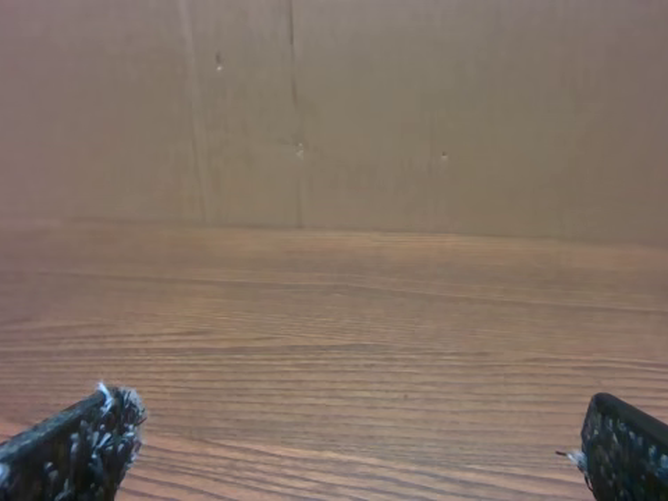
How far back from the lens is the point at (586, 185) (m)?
Approximately 0.557 m.
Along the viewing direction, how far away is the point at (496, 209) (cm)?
Approximately 59.4 cm.
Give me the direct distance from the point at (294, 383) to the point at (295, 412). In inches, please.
Approximately 1.3 in.
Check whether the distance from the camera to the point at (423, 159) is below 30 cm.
No.
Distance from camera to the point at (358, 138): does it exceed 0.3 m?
Yes.
